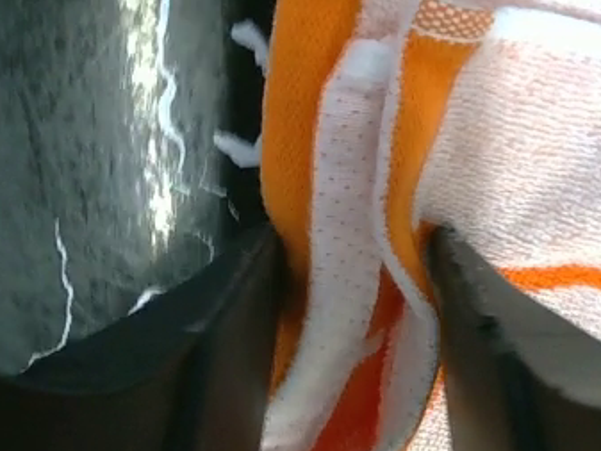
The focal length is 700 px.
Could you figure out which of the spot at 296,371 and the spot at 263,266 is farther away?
the spot at 296,371
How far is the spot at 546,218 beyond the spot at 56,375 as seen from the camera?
62 millimeters
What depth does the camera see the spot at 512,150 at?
131 millimeters
